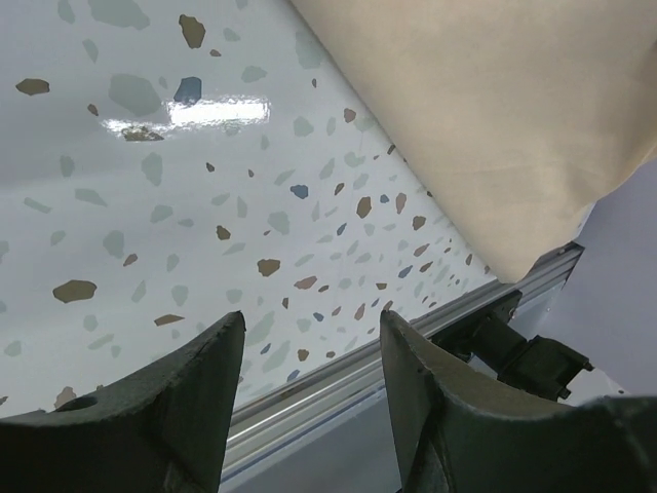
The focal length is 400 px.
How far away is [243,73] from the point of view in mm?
200

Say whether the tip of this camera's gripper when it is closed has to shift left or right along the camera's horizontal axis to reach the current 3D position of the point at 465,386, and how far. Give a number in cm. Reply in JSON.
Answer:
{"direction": "right", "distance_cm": 3.4}

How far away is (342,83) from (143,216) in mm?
135

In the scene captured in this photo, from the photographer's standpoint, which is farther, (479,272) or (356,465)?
(356,465)

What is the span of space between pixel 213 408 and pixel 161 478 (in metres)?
0.033

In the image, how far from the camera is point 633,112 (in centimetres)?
27.7

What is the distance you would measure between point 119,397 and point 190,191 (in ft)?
0.519

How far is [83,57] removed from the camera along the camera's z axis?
158 millimetres

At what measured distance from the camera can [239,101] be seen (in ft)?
0.675

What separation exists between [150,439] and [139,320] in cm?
19.1

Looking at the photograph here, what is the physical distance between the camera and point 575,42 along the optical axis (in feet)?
0.778

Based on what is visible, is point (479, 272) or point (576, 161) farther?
point (479, 272)

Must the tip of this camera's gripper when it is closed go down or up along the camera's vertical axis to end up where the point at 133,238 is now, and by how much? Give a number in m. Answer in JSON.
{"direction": "up", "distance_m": 0.030}

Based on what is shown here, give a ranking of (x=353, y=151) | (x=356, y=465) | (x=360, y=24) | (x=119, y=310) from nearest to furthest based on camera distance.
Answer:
(x=360, y=24), (x=119, y=310), (x=353, y=151), (x=356, y=465)

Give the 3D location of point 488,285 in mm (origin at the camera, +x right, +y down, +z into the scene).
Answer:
(210, 48, 547)

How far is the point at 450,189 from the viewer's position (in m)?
0.313

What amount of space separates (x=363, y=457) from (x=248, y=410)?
0.316m

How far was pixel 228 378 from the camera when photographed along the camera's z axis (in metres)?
0.123

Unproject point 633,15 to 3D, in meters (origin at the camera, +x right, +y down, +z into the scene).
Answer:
(0.174, -0.136, 0.231)

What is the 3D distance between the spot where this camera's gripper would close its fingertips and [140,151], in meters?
0.119

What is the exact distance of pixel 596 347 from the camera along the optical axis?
2.419 ft

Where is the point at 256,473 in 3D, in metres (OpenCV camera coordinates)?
(-0.084, 0.238, 0.422)

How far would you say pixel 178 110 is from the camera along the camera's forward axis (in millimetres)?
190

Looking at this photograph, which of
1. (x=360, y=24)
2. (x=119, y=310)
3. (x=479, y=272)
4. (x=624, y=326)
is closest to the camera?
(x=360, y=24)

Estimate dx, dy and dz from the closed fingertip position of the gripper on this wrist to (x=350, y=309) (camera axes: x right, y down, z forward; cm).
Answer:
(2.2, 3.1, 22.4)

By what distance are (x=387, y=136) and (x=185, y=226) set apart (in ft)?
0.491

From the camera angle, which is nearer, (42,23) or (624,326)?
(42,23)
